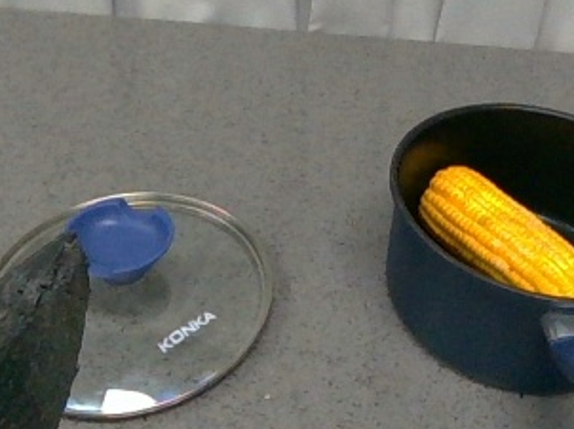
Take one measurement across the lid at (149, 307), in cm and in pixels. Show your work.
Actual size ≈ 12.2 cm
Edges: (93, 202), (195, 393)
Apparent size = √((195 - 93)² + (393 - 202)²) = 217 px
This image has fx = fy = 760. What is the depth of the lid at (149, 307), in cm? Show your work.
Distance from the camera = focal length · actual size / apparent size = 760 · 12.2 / 217 = 42.7 cm
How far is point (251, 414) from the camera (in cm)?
39.2
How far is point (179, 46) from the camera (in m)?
0.709
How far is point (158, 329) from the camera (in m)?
0.432
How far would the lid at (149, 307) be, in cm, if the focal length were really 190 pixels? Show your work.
Distance from the camera = focal length · actual size / apparent size = 190 · 12.2 / 217 = 10.7 cm
